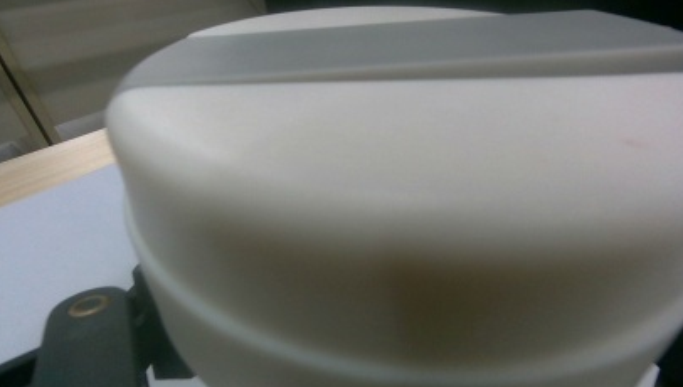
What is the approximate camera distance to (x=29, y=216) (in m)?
0.210

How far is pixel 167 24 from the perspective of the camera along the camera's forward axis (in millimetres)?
1274

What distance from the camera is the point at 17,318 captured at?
15.9cm

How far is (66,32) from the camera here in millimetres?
1081

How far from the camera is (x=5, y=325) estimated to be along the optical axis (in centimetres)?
15.7

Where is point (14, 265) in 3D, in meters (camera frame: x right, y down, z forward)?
(-0.163, 0.036, 0.182)

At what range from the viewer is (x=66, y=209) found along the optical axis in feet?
0.703

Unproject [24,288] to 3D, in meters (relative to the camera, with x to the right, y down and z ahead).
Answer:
(-0.149, 0.045, 0.171)

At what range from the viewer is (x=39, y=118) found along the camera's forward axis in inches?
43.85

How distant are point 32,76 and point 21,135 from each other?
181 mm

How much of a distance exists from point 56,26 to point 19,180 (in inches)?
42.92

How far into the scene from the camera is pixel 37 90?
1083 millimetres

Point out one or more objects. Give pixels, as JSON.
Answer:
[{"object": "lid", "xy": [409, 175]}]

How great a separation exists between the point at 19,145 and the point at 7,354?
1298mm

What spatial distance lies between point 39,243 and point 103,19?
1242 millimetres

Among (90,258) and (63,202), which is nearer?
(90,258)

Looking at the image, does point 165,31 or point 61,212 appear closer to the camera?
point 61,212
